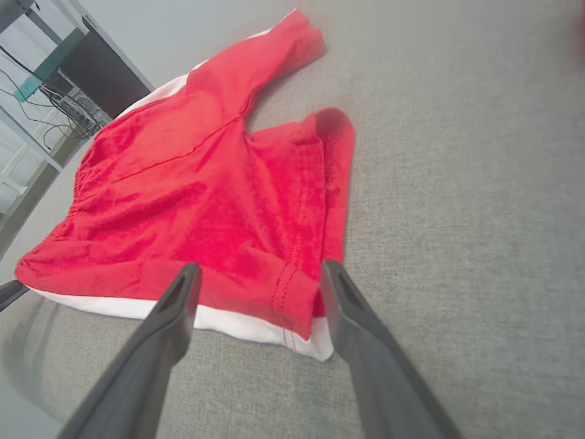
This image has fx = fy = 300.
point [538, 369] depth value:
103 mm
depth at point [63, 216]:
399 mm
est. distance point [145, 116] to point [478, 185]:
335 mm
